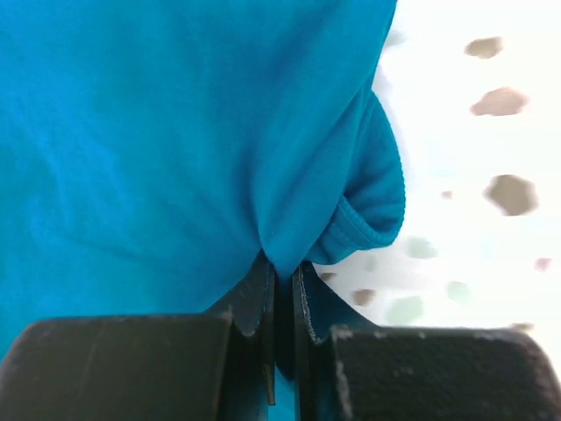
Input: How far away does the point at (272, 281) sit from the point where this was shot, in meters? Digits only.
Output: 0.105
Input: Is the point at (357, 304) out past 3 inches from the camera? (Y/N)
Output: Y
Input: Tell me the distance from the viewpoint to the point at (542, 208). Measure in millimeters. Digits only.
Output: 142
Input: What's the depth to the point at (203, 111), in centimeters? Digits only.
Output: 14.2
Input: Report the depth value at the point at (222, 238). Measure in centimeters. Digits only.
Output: 15.5
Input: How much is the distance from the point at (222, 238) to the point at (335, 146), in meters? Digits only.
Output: 0.065
